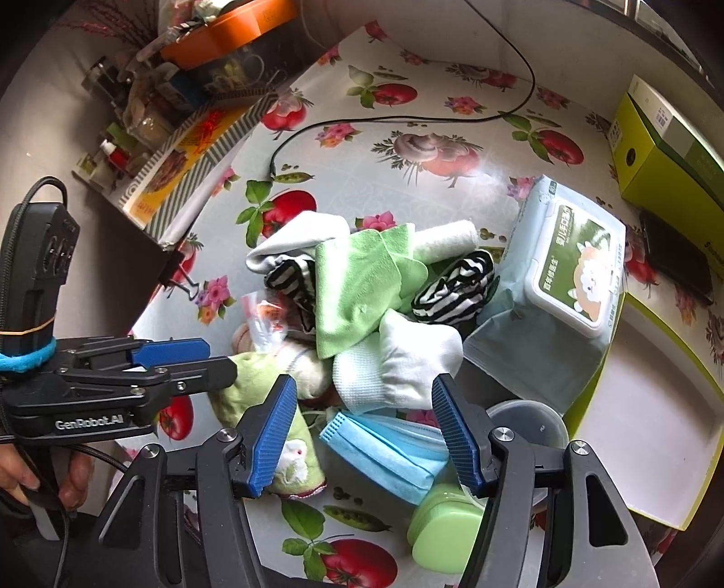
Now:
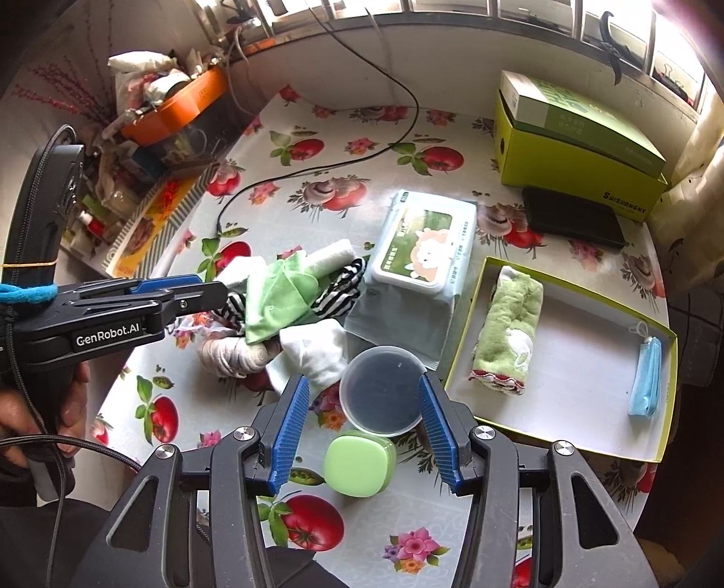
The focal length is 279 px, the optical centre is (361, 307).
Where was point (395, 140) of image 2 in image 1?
[507, 110]
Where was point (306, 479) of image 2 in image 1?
[363, 524]
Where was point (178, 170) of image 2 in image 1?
[223, 100]
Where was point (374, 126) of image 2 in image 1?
[478, 87]
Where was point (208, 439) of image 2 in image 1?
hidden
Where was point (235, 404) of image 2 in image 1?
hidden
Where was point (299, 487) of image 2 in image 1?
[352, 530]
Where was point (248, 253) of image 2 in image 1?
[312, 208]
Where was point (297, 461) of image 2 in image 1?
[355, 503]
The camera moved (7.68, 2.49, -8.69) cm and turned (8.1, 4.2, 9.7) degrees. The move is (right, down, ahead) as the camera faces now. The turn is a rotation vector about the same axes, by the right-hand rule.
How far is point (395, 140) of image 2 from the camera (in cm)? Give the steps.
In image 1: (507, 110)
Lens distortion: too large to triangulate
Estimated depth ≈ 41.7 cm
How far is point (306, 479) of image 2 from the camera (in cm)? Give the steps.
In image 1: (363, 524)
Lens distortion: too large to triangulate
Estimated depth ≈ 23.8 cm
